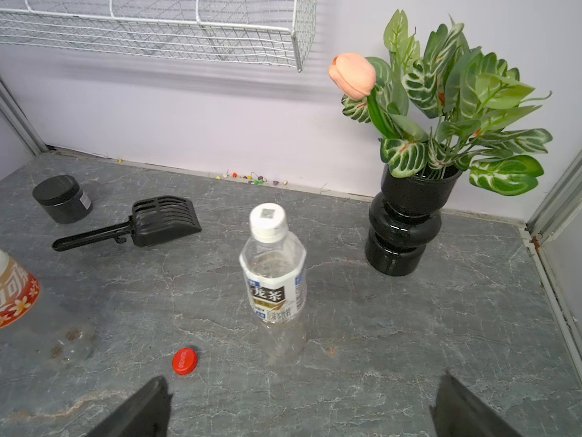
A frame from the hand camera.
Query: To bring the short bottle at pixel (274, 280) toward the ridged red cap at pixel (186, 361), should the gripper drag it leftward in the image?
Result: yes
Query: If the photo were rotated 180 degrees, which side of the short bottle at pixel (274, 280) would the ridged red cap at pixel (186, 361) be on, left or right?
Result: right
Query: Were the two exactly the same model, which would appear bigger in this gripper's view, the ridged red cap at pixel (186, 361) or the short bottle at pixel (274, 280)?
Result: the short bottle
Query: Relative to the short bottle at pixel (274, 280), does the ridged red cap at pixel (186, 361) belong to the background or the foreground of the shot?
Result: the background
